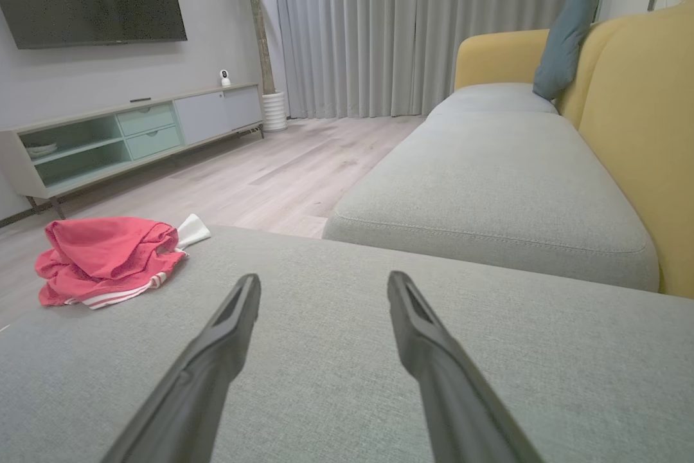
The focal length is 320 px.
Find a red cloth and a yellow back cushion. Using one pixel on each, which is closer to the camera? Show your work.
Red cloth: pixel (111, 253), depth ≈ 43.9 cm
Yellow back cushion: pixel (654, 129), depth ≈ 57.0 cm
Depths: 43.9 < 57.0
Closer: red cloth
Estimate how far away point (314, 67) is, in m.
3.696
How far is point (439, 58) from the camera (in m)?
3.127
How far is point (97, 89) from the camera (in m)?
2.111
